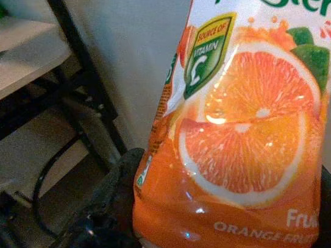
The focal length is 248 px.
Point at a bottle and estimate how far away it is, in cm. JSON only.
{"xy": [237, 136], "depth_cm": 5.9}
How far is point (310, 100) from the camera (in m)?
0.061
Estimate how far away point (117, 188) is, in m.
0.067
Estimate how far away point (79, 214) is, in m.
0.061
